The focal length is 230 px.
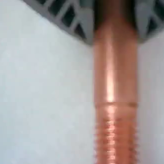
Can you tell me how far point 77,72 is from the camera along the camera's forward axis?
0.388 feet

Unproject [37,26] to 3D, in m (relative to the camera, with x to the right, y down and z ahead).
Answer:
(-0.022, -0.027, 0.109)

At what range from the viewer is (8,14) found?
0.10m

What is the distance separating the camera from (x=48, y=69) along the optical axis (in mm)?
116

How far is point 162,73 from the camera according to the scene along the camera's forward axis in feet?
0.40

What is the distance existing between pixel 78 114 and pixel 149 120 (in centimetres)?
3.9

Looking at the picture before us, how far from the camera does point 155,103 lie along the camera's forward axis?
128 millimetres

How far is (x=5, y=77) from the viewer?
11.6cm

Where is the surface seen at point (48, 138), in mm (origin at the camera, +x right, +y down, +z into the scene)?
(-19, 33, 132)

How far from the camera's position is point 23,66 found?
0.11 m

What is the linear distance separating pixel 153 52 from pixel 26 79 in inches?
2.55

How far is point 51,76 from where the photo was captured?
117 millimetres

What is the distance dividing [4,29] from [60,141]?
0.07m

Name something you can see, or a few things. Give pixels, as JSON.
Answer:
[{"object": "copper bolt", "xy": [115, 91]}]
